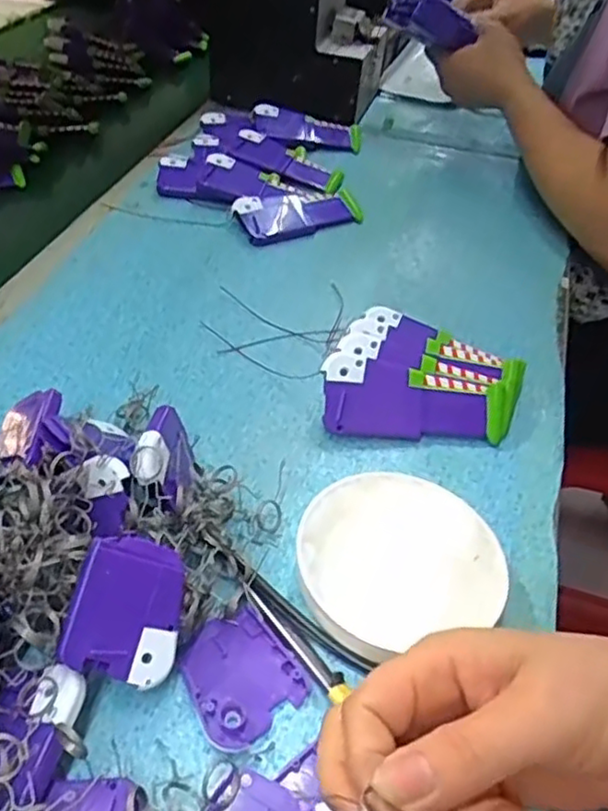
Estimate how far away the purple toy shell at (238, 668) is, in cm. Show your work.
Edge pixels: (194, 638), (269, 729)
Real size ~ 5.7 cm
Size in the image = sqrt((269 - 194)**2 + (729 - 638)**2) = 118 px
Focal length ~ 660 px
Depth = focal length * real size / size in the image = 660 * 5.7 / 118 = 31.9 cm
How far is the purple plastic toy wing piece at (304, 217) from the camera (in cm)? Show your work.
Edge pixels: (238, 222), (359, 208)
Real size ~ 11.5 cm
Size in the image = sqrt((359 - 238)**2 + (222 - 208)**2) = 122 px
Depth = focal length * real size / size in the image = 660 * 11.5 / 122 = 62.2 cm
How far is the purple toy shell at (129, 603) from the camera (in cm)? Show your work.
Edge pixels: (150, 541), (110, 677)
Real size ~ 6.5 cm
Size in the image = sqrt((150 - 110)**2 + (677 - 541)**2) = 142 px
Depth = focal length * real size / size in the image = 660 * 6.5 / 142 = 30.2 cm
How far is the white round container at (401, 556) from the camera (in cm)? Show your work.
Edge pixels: (297, 571), (509, 571)
Real size ~ 11.4 cm
Size in the image = 509 - 297 = 212 px
Depth = focal length * real size / size in the image = 660 * 11.4 / 212 = 35.5 cm
